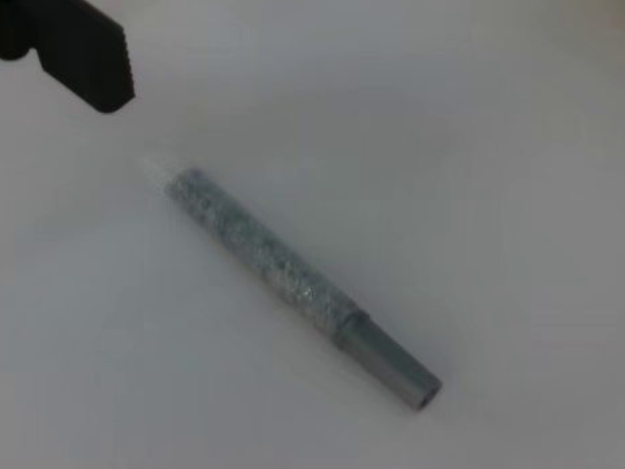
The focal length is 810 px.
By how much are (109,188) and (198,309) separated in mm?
61

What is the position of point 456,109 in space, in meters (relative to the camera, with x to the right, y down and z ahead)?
(0.051, -0.044, 0.294)

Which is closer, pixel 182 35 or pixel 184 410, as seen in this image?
pixel 184 410

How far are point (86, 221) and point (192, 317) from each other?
0.184 feet

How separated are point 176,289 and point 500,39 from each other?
0.151 metres

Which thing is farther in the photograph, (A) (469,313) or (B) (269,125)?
(B) (269,125)

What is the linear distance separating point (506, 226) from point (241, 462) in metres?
0.114

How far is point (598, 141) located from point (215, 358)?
148 millimetres

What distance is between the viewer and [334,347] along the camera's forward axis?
0.824 ft

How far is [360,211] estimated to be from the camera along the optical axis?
10.86 inches

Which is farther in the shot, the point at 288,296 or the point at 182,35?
the point at 182,35

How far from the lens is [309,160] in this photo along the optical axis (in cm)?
28.8

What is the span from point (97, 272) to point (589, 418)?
0.161 meters

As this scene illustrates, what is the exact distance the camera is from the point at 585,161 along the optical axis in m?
0.279

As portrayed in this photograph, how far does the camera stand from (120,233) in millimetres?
279

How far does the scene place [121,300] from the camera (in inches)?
10.47

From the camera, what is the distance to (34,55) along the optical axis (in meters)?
0.325

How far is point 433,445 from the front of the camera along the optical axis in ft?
0.767

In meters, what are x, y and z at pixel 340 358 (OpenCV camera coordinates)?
(0.009, 0.038, 0.249)

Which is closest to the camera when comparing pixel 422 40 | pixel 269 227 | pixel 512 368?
pixel 512 368

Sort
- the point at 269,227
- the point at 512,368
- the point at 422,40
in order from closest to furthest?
the point at 512,368 < the point at 269,227 < the point at 422,40

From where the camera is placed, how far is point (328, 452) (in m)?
0.235

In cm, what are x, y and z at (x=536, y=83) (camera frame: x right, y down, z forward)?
(8.0, -5.3, 29.7)
